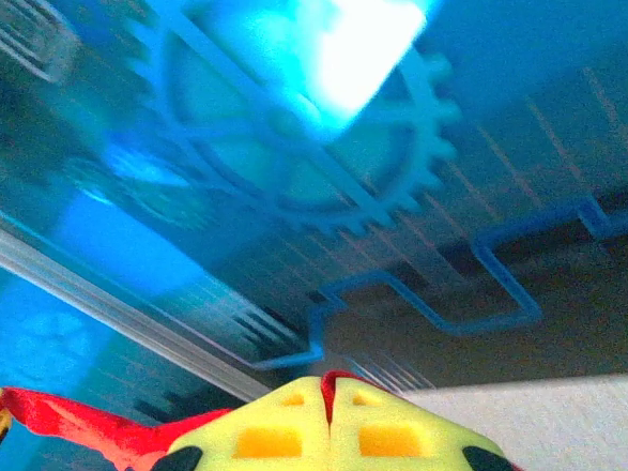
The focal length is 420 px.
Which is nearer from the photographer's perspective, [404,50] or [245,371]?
[404,50]

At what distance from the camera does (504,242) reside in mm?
391

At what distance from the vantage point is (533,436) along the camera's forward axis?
0.521 meters

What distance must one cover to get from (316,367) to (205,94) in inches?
21.48

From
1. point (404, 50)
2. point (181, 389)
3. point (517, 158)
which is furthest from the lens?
point (181, 389)

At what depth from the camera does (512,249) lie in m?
0.395

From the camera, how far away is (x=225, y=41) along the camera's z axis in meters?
0.325

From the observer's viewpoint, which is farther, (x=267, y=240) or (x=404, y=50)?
(x=267, y=240)

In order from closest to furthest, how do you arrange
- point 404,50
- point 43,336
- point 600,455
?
point 404,50
point 600,455
point 43,336

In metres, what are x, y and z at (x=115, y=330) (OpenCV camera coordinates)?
(-0.383, 0.183, 0.808)

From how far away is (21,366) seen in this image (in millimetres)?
701

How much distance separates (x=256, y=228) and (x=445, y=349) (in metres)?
0.310

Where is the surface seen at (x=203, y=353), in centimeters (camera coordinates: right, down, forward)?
(-23.0, 24.8, 87.6)

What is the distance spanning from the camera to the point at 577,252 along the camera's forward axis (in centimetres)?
37.2

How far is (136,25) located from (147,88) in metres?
0.059

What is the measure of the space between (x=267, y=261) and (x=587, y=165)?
0.368 meters

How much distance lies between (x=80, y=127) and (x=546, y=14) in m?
0.443

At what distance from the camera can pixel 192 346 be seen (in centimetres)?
86.4

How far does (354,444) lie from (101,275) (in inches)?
30.69

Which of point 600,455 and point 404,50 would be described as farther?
point 600,455

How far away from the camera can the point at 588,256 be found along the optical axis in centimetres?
37.1

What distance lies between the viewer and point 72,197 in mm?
570

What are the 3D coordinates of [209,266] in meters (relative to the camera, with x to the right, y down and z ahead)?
(-0.149, 0.044, 0.601)
